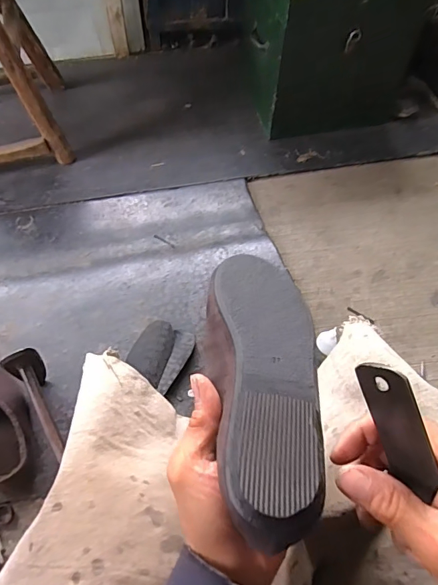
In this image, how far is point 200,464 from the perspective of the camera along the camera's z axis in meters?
0.280

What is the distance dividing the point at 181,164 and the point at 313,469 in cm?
90.3

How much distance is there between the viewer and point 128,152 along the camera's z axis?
105.7 cm

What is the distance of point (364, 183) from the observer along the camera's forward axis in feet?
3.411

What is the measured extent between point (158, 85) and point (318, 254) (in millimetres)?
662

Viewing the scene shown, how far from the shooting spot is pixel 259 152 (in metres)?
1.062

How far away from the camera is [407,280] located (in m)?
0.934

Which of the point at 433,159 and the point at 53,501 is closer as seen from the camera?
the point at 53,501

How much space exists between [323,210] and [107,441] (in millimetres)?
787

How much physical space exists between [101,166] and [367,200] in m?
0.646

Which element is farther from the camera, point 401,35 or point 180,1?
point 180,1

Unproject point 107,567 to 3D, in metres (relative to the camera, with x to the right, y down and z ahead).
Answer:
(-0.076, 0.187, 0.305)

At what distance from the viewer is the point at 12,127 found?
3.503 feet

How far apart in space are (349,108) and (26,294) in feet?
2.812

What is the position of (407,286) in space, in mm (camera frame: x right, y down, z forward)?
(410, -14, 929)

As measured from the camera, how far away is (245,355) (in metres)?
0.307

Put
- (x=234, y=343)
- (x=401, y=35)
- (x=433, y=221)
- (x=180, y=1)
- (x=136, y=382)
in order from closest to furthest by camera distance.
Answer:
1. (x=234, y=343)
2. (x=136, y=382)
3. (x=401, y=35)
4. (x=433, y=221)
5. (x=180, y=1)

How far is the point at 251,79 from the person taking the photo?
3.759ft

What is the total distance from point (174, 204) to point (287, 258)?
28.7cm

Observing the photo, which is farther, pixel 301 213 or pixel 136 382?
pixel 301 213

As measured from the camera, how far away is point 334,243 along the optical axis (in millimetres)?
974

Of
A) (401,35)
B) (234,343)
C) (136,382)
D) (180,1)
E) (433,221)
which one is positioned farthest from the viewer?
(180,1)

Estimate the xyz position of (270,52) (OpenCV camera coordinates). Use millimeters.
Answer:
(115, -536, 930)
